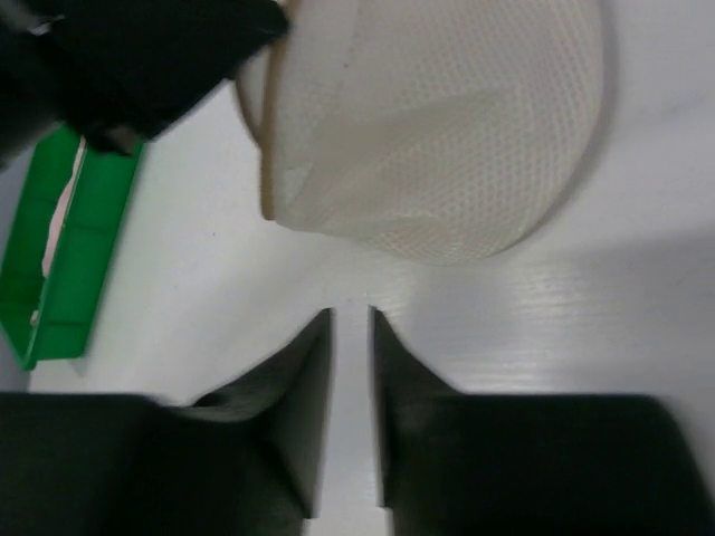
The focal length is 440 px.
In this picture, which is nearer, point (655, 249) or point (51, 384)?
point (655, 249)

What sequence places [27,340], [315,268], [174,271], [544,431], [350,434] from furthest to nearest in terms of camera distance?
[27,340], [174,271], [315,268], [350,434], [544,431]

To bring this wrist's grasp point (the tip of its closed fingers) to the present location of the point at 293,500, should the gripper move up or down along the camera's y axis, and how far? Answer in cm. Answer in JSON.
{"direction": "down", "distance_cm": 2.1}

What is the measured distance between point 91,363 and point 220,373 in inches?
11.19

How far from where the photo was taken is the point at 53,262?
0.507 metres

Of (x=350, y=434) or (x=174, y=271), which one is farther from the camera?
(x=174, y=271)

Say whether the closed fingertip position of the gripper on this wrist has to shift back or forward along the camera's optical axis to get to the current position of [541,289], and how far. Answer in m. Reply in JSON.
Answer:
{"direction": "forward", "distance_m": 0.066}

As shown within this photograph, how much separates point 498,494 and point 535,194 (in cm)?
21.2

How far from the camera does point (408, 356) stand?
10.1cm

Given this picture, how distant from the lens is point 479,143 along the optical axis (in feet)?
0.759

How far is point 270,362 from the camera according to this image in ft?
0.314

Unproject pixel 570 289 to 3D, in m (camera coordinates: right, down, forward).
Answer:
(0.096, 0.011, 0.207)

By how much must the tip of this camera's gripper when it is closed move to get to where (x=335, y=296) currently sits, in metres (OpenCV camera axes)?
(-0.016, 0.003, 0.151)

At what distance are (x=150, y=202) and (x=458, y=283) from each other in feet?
1.353

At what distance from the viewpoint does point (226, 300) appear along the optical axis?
1.252ft

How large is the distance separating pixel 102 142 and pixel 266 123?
0.081m

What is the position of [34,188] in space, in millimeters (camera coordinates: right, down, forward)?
(-508, -118, 663)

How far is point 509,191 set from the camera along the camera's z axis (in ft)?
0.741

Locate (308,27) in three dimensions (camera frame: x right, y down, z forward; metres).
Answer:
(-0.027, -0.113, 0.206)

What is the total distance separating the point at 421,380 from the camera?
3.41 inches

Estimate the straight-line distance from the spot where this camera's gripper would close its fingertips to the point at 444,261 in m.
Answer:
0.115

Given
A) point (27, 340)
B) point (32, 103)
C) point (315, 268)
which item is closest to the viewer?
point (32, 103)

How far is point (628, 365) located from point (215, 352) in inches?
12.29

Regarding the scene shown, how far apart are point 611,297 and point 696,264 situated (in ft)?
0.112

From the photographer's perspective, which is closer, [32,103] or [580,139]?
[32,103]

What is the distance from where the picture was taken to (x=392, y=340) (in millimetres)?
111

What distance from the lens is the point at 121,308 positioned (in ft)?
1.684
